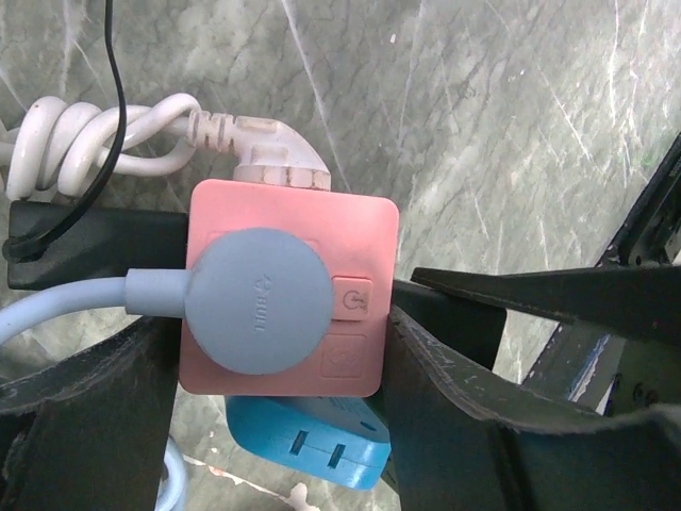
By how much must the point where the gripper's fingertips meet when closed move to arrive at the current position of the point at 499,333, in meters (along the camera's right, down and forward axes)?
(0.075, 0.009, 0.019)

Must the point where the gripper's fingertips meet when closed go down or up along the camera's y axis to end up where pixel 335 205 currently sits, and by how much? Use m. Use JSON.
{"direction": "up", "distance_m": 0.032}

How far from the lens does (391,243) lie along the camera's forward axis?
0.439ft

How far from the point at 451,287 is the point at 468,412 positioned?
0.304 feet

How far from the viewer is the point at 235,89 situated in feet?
0.59

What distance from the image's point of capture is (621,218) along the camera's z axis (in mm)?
374

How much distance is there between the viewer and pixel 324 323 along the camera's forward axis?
113 mm

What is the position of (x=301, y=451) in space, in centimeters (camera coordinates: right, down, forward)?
(-1.2, 6.0, 13.9)

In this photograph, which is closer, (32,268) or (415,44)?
(32,268)

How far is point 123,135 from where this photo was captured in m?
0.14

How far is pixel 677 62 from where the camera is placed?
366 millimetres

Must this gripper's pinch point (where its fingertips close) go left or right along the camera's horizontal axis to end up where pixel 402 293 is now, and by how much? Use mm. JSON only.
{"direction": "right", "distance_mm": 39}

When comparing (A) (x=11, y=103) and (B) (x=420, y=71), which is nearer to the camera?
(A) (x=11, y=103)

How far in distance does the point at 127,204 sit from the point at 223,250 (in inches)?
3.23

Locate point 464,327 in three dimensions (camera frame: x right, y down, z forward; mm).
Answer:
(43, 25, 164)

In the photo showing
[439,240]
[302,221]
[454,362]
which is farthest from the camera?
[439,240]

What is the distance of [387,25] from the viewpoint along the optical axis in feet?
0.70

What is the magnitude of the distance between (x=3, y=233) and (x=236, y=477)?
154 millimetres

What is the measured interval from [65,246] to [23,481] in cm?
8.8

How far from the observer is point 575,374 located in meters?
0.39

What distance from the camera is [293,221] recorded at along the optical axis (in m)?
0.12

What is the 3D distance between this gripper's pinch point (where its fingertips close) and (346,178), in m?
0.09

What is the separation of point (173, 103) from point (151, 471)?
0.349ft

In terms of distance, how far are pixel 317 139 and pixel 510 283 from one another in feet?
0.34

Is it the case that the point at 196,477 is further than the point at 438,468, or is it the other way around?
the point at 196,477

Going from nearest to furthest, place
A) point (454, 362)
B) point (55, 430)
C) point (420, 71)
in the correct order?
point (55, 430) → point (454, 362) → point (420, 71)

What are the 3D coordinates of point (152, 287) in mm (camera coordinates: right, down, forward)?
(-44, 8, 105)
